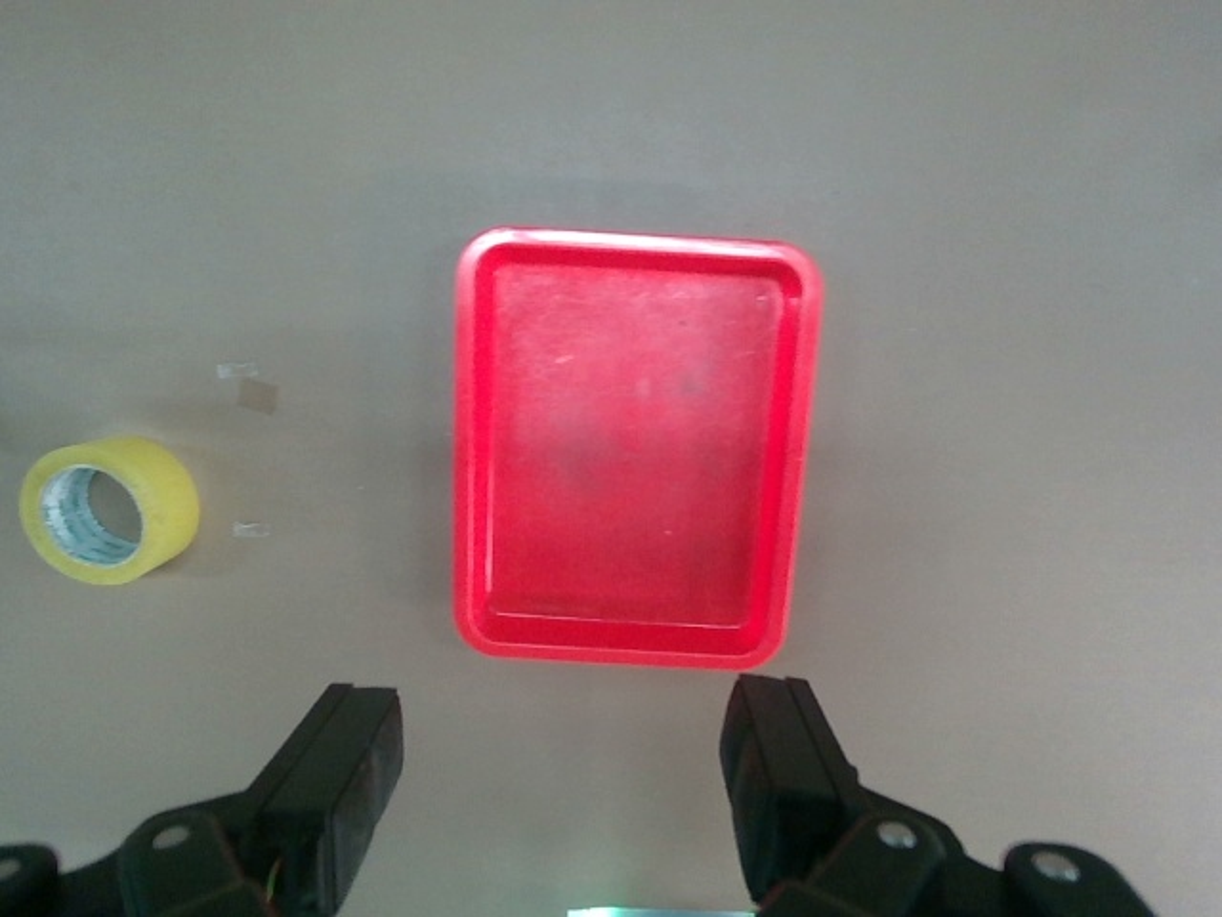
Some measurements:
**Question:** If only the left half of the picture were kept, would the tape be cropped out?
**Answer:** no

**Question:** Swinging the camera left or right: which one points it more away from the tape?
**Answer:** right

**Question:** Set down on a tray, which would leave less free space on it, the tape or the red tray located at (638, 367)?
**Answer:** the red tray

